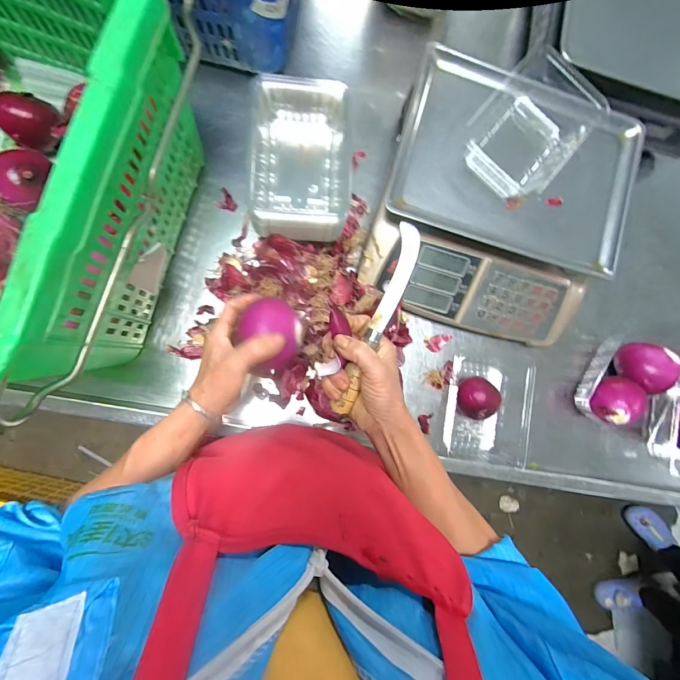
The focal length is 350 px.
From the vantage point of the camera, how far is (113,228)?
34.3 cm

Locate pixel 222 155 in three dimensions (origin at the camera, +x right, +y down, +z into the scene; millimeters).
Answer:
(-186, -292, 560)

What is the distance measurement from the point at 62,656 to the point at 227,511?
0.099m

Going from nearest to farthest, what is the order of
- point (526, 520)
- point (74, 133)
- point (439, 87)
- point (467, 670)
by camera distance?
point (467, 670), point (74, 133), point (439, 87), point (526, 520)

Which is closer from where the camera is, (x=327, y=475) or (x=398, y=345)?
(x=327, y=475)

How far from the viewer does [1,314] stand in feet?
0.790

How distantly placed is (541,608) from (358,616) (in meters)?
0.177

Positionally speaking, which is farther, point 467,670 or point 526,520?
point 526,520

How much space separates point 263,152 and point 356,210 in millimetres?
162

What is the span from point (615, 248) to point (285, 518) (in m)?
0.537

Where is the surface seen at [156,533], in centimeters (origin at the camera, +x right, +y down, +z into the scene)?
(-10.9, 11.4, 20.9)

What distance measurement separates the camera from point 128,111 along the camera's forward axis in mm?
278

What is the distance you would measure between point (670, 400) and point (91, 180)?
0.802 m

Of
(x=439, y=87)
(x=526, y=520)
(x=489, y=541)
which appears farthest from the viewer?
(x=526, y=520)

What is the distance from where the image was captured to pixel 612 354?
559 millimetres

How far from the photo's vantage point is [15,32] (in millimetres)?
434

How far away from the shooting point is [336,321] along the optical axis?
34.8cm

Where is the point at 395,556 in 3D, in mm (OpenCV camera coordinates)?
(36, 140, 228)

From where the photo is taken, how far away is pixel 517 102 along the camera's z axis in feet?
1.590

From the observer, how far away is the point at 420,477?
1.140 feet

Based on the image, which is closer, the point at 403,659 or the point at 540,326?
the point at 403,659

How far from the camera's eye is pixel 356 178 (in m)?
0.578

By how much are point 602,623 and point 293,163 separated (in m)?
1.946
